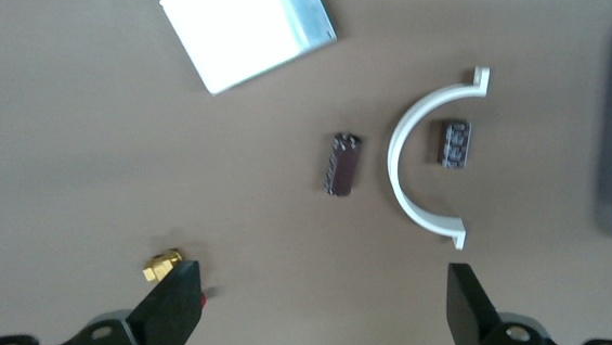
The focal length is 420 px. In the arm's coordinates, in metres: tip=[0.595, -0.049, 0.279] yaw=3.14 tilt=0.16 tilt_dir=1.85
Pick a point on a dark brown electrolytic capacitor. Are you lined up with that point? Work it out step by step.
Dark brown electrolytic capacitor: at (344, 144)
Spot straight below the gripper: (327, 120)
Error right in the image ≈ 0.017 m
Error up in the image ≈ -0.020 m
Image right, in the arm's axes = (cos(yaw), sin(yaw)) = (cos(3.14), sin(3.14)) = (-1.000, 0.002)
Image up, in the arm's axes = (-sin(yaw), cos(yaw)) = (-0.002, -1.000)
Move = error right × image right + error up × image up = 0.017 × (-1.000, 0.002) + (-0.020) × (-0.002, -1.000) = (-0.017, 0.020) m
New position = tip + move = (0.595, -0.049) + (-0.017, 0.020) = (0.578, -0.029) m
Distance to move = √((-0.017)² + 0.020²) = 0.026 m
Lined up (within 0.02 m)? 0.026 ≥ 0.02, so no
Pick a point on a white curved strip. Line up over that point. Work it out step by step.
White curved strip: at (448, 226)
Spot straight below the gripper: (327, 120)
Error right in the image ≈ 0.129 m
Error up in the image ≈ -0.120 m
Image right, in the arm's axes = (cos(yaw), sin(yaw)) = (cos(3.14), sin(3.14)) = (-1.000, 0.002)
Image up, in the arm's axes = (-sin(yaw), cos(yaw)) = (-0.002, -1.000)
Move = error right × image right + error up × image up = 0.129 × (-1.000, 0.002) + (-0.120) × (-0.002, -1.000) = (-0.129, 0.120) m
New position = tip + move = (0.595, -0.049) + (-0.129, 0.120) = (0.466, 0.071) m
Distance to move = √((-0.129)² + 0.120²) = 0.176 m
Lined up before the move (within 0.02 m)? 0.176 ≥ 0.02, so no
